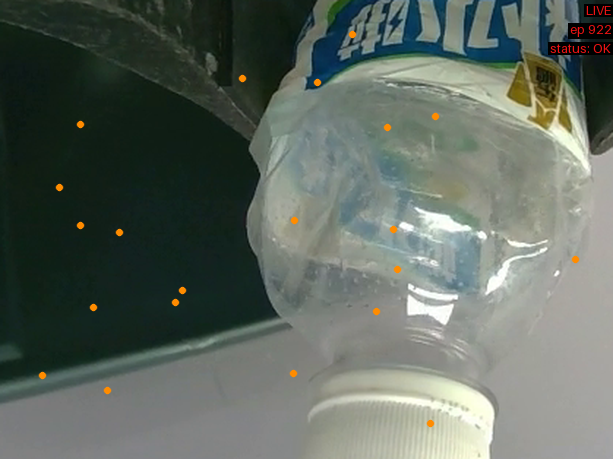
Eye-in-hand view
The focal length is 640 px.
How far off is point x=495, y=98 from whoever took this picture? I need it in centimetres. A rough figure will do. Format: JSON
{"result_cm": 10}
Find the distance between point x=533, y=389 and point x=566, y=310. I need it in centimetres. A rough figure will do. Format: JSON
{"result_cm": 10}
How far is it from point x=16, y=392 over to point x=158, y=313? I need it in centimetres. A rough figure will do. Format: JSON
{"result_cm": 6}
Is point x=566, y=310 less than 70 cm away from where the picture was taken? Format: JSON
{"result": true}
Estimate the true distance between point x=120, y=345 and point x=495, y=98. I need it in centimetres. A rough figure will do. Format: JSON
{"result_cm": 22}
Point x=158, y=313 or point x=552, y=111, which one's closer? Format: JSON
{"result": "point x=552, y=111"}
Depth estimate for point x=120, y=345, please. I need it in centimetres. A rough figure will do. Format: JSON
{"result_cm": 29}
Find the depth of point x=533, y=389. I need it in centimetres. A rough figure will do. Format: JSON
{"result_cm": 41}
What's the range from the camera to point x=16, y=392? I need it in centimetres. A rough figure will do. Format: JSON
{"result_cm": 26}
